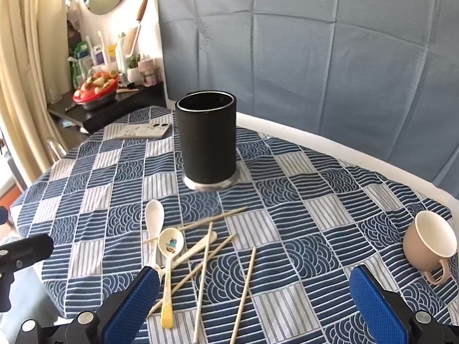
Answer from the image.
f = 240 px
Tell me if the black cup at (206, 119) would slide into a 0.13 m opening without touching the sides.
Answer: yes
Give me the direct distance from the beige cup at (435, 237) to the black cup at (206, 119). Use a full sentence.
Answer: A string stretched from the beige cup at (435, 237) to the black cup at (206, 119) would measure 0.440 m.
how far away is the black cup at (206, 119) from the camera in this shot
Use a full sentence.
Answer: The black cup at (206, 119) is at a depth of 0.348 m.
